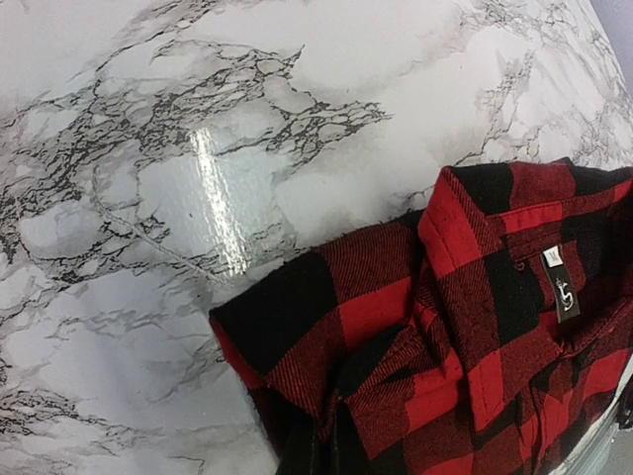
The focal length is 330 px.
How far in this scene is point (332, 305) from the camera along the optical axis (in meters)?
0.106

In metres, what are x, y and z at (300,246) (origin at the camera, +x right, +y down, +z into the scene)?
(-0.010, 0.001, 0.144)

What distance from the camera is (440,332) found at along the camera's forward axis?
11.0cm

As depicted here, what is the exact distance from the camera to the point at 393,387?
0.104 metres

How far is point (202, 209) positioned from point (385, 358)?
90 millimetres

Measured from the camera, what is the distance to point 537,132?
216 mm

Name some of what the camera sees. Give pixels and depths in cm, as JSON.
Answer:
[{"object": "red-and-black checked shirt", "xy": [445, 337], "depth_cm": 11.0}, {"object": "small black neck label", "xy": [563, 287], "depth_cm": 13.4}]

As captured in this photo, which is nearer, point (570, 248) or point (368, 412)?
point (368, 412)

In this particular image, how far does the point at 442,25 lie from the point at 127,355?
26.3 cm

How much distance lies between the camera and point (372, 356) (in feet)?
0.336

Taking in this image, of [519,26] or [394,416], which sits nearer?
[394,416]

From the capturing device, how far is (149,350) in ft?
0.391

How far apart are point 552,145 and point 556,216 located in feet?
0.448

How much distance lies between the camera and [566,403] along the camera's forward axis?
6.27 inches

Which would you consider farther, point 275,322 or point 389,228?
point 389,228

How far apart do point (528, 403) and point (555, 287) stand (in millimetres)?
67

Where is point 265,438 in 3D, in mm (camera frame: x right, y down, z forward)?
(-26, 89, 135)

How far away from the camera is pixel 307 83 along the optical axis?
148 millimetres
